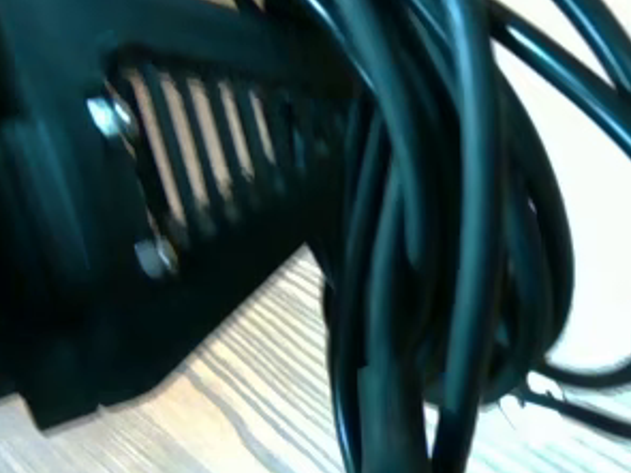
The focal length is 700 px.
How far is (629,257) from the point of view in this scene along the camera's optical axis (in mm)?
297

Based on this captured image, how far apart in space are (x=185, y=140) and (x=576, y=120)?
0.277 metres

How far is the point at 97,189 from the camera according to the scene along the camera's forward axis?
0.101 m

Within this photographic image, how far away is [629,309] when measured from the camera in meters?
0.289

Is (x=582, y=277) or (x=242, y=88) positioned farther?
(x=582, y=277)

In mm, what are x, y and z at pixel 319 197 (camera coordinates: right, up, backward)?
(1, 7, -126)

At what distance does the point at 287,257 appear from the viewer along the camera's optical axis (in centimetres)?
12.3

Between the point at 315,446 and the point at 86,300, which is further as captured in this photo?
the point at 315,446

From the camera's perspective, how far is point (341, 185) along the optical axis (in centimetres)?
12.6

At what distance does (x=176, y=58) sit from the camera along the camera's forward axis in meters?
0.109

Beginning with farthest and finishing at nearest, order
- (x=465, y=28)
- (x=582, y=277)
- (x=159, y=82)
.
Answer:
(x=582, y=277) > (x=159, y=82) > (x=465, y=28)

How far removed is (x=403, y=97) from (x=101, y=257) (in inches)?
1.86

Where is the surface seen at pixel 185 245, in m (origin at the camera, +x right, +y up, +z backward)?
(-0.019, -0.001, -0.110)

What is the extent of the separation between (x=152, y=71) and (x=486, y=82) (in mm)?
52

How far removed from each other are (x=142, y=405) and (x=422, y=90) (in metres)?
0.484

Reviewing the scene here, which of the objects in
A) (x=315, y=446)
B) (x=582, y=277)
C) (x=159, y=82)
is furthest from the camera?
(x=315, y=446)

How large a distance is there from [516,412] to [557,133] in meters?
0.144

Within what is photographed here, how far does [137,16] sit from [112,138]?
1.8 centimetres

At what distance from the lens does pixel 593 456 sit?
279 millimetres

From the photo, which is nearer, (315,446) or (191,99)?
(191,99)

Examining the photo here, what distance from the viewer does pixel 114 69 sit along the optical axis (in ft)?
0.341

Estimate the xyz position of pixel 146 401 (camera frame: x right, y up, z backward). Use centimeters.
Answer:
(-12.2, -12.2, -53.0)

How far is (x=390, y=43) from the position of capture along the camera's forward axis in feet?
0.301
